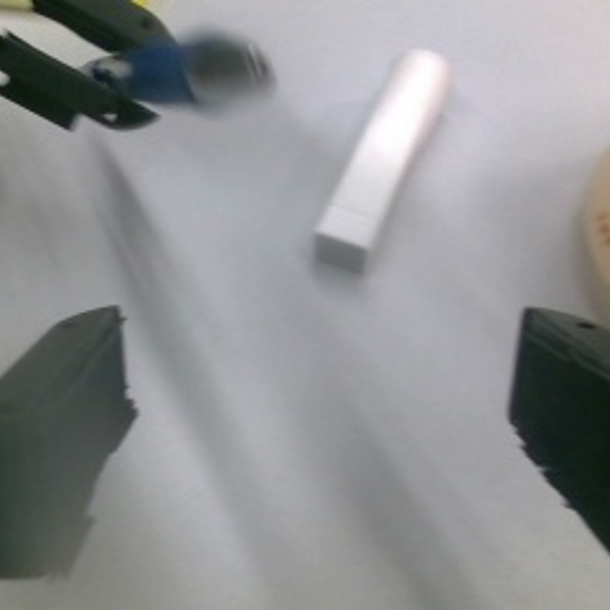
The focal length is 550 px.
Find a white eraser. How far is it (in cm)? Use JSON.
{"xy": [405, 115], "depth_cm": 19.3}
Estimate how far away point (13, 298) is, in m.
0.192
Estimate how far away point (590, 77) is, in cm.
22.5
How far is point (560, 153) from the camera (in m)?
0.207
